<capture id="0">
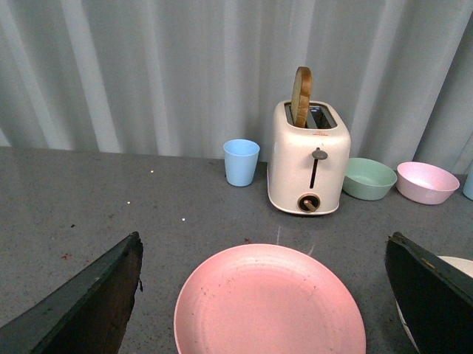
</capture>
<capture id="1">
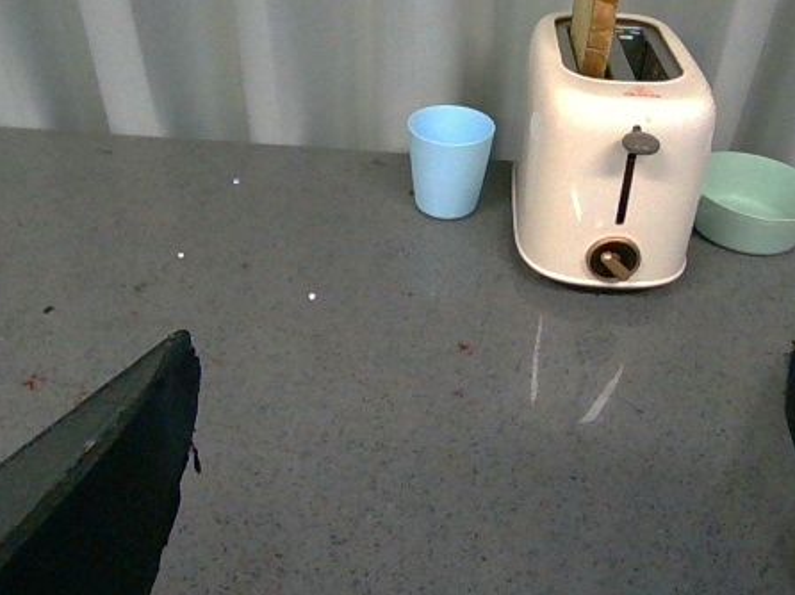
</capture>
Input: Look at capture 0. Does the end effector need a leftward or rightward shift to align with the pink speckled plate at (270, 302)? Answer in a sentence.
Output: Aligning the TCP with the pink speckled plate at (270, 302) requires a shift to the right.
